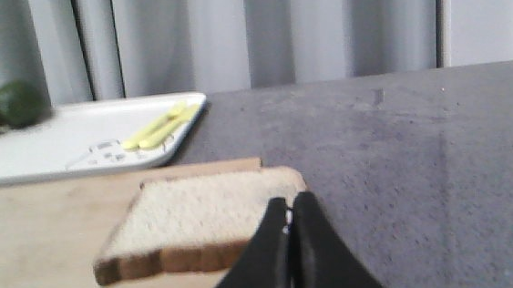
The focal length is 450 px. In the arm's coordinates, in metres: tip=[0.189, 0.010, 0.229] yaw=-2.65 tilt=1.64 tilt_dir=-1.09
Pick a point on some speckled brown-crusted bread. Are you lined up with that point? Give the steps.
Speckled brown-crusted bread: pixel (190, 223)
Spot straight below the gripper: below the image
Error right in the image ≈ -0.088 m
Error up in the image ≈ 0.179 m
Image right, in the arm's axes = (cos(yaw), sin(yaw)) = (cos(-2.65), sin(-2.65)) = (-0.882, -0.472)
Image up, in the arm's axes = (-sin(yaw), cos(yaw)) = (0.472, -0.882)
Move = error right × image right + error up × image up = -0.088 × (-0.882, -0.472) + 0.179 × (0.472, -0.882) = (0.162, -0.116) m
Goal = tip + move = (0.189, 0.010) + (0.162, -0.116) = (0.351, -0.106) m
Distance to move = √(0.162² + (-0.116)²) = 0.199 m
Lined up (within 0.02 m)? 0.199 ≥ 0.02, so no
